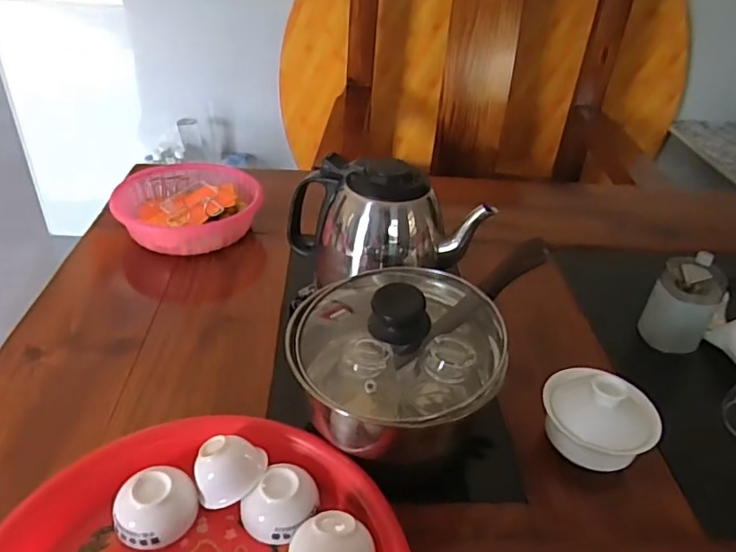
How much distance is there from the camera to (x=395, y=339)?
405 millimetres

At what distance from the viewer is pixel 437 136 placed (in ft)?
4.898

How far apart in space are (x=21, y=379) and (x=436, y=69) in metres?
1.355

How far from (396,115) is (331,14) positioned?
320 millimetres

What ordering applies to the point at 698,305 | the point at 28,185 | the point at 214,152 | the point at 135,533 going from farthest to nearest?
1. the point at 28,185
2. the point at 214,152
3. the point at 698,305
4. the point at 135,533

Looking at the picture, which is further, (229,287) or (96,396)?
(229,287)

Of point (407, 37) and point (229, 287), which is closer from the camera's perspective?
point (229, 287)

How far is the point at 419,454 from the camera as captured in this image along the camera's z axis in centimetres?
42.0

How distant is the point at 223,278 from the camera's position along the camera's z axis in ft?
1.997

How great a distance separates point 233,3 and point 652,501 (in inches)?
70.23

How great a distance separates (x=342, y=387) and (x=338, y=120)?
1.204 m

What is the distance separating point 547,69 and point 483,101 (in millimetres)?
279

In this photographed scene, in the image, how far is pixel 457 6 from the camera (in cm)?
135.2

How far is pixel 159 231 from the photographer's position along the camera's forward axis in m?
0.631

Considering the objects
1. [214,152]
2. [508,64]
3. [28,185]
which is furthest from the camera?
[28,185]

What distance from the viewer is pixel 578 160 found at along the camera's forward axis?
4.959ft

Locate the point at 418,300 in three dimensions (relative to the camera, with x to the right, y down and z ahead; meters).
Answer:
(0.035, 0.017, 0.394)

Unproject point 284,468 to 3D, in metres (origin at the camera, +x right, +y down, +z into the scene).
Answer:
(-0.058, 0.134, 0.391)

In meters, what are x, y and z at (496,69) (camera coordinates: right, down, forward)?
(0.318, -0.512, 1.390)

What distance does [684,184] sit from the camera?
1.545 m

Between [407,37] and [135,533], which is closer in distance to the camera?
[135,533]

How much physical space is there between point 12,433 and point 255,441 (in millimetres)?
197

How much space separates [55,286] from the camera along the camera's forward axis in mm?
587
